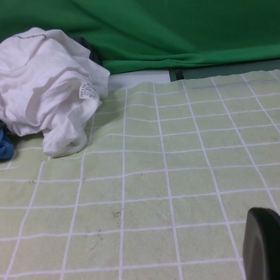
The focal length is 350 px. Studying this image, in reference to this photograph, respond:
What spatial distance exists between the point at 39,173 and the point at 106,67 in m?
0.298

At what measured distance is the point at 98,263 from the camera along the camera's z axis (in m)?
0.288

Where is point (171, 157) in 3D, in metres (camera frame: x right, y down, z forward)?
(0.036, 0.020, 0.403)

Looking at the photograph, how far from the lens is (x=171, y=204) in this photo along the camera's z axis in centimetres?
33.9

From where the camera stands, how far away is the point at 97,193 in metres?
0.362

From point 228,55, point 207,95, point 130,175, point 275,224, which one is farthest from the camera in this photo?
point 228,55

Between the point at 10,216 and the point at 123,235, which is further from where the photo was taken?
the point at 10,216

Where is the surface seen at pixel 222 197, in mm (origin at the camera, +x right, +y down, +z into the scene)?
(80, 56, 341)

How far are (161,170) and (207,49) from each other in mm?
327

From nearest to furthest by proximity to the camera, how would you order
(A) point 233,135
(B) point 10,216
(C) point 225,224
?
1. (C) point 225,224
2. (B) point 10,216
3. (A) point 233,135

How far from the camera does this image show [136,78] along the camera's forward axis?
24.13 inches

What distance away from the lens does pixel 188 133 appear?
444mm

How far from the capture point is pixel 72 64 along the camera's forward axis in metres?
0.467

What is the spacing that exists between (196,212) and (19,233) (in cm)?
16.6

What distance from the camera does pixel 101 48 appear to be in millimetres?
636

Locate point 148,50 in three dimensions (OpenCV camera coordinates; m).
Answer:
(0.016, -0.161, 0.634)

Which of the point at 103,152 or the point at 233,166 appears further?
the point at 103,152

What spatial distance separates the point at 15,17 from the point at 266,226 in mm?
620

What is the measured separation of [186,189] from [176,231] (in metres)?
0.058

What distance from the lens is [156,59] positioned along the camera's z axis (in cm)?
63.3

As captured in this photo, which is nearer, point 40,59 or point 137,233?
point 137,233

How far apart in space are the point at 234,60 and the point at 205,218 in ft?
1.225

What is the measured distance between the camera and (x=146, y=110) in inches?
19.92
